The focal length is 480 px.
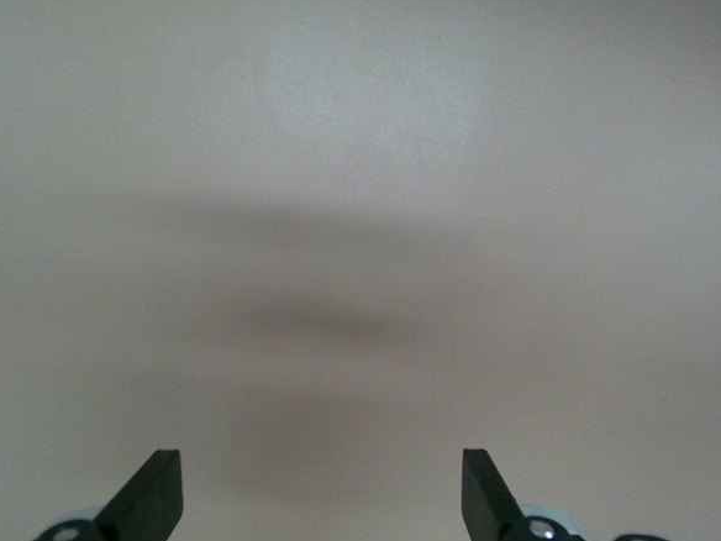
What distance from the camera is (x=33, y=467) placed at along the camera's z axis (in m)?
0.46

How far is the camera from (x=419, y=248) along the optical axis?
1.344ft

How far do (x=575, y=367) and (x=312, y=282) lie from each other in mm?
254

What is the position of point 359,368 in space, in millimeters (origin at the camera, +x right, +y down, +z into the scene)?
(-1, 90, 439)

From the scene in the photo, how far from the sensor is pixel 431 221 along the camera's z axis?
40.3 centimetres

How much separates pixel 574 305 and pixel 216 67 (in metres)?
0.36

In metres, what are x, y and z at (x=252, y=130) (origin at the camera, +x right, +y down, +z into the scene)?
(-0.087, -0.112, 0.383)

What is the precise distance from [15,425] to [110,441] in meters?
0.09

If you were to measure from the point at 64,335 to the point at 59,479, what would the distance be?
15.8 cm

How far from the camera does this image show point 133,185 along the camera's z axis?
1.285ft

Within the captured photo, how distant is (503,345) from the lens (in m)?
0.43

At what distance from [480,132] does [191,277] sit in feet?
0.89

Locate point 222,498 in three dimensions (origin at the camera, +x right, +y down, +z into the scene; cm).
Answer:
(-13.9, 23.0, 47.4)

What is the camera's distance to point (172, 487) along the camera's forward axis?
0.14 m

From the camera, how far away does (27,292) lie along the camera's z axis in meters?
0.41

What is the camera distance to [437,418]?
17.82 inches

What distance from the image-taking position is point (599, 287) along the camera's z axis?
1.378 ft

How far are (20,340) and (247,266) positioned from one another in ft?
0.73
